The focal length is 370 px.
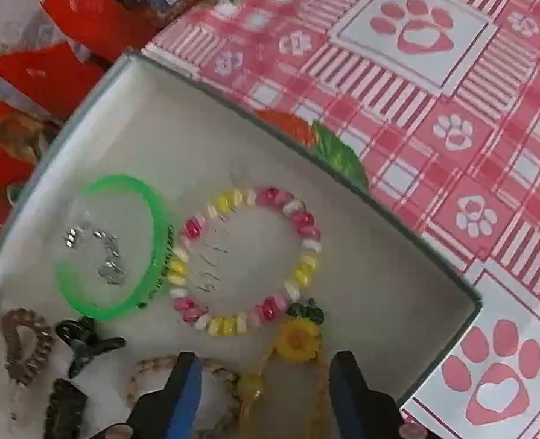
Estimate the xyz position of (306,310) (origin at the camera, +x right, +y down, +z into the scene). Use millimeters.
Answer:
(15, 37, 149)

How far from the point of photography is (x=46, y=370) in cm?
18.7

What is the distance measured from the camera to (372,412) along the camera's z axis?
8.1 cm

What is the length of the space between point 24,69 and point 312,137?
14.10 inches

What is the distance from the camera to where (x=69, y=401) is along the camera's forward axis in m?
0.170

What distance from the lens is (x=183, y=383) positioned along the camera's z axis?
96 millimetres

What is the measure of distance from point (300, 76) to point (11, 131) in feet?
1.331

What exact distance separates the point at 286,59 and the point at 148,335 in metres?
0.163

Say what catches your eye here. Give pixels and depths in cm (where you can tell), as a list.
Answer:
- yellow sunflower bracelet (291,394)
- tray (394,280): 14.4 cm
- pink strawberry tablecloth (514,69): 15.3 cm

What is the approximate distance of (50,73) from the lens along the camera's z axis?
1.061ft

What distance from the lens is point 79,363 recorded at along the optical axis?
16.6 centimetres

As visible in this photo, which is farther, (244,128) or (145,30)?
(145,30)

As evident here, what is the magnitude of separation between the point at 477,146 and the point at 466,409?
0.118 m

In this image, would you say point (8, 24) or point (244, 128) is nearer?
point (244, 128)

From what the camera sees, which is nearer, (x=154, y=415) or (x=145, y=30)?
(x=154, y=415)

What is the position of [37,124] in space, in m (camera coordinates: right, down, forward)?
(-0.315, -0.141, 0.427)

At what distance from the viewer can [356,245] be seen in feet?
0.496

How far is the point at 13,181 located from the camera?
38.4cm
